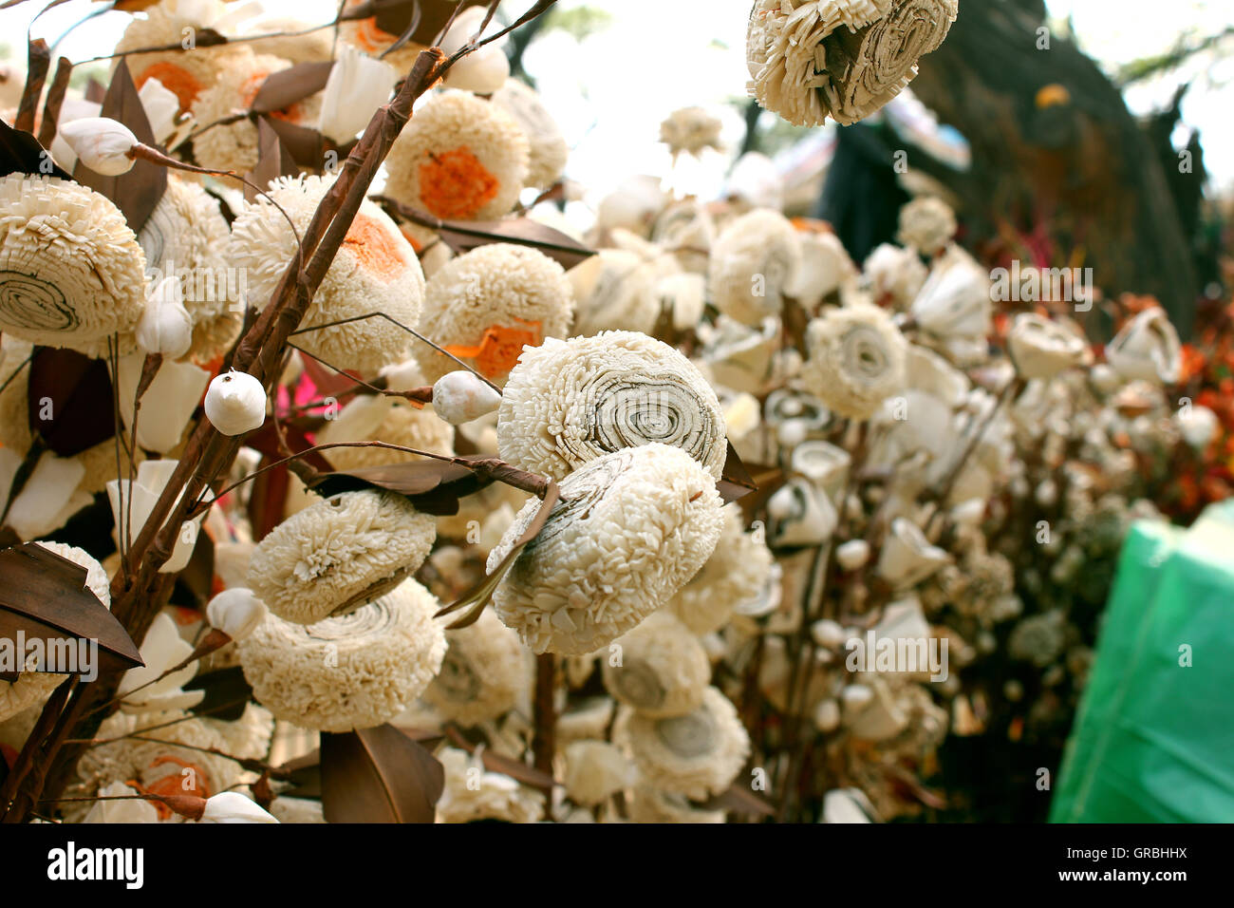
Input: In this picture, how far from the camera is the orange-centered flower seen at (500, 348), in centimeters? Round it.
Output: Approx. 44 centimeters
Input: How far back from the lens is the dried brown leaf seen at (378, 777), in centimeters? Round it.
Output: Approx. 43 centimeters
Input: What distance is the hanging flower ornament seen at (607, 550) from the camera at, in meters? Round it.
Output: Approx. 0.30 meters
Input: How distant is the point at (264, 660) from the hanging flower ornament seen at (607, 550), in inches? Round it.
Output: Approx. 7 inches
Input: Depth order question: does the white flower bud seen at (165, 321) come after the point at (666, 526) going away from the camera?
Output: Yep
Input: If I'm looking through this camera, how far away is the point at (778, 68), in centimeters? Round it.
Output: Approx. 34 centimeters
